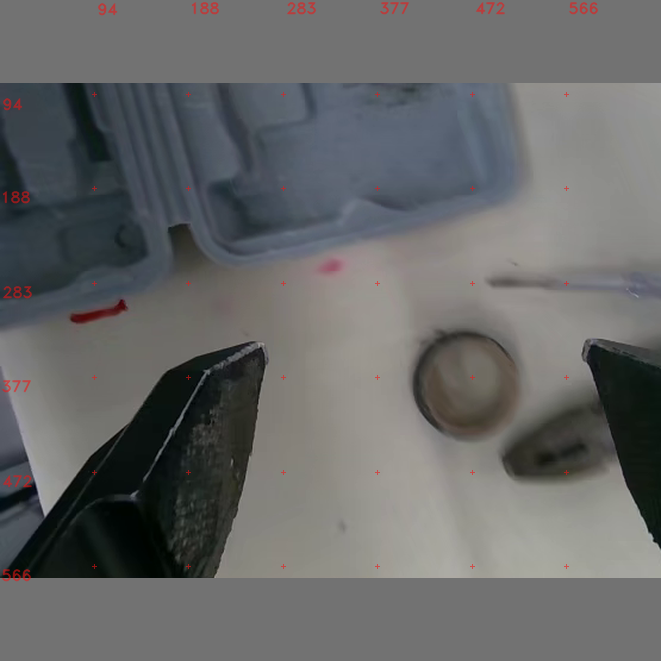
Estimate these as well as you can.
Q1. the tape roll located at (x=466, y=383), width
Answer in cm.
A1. About 4.2 centimetres

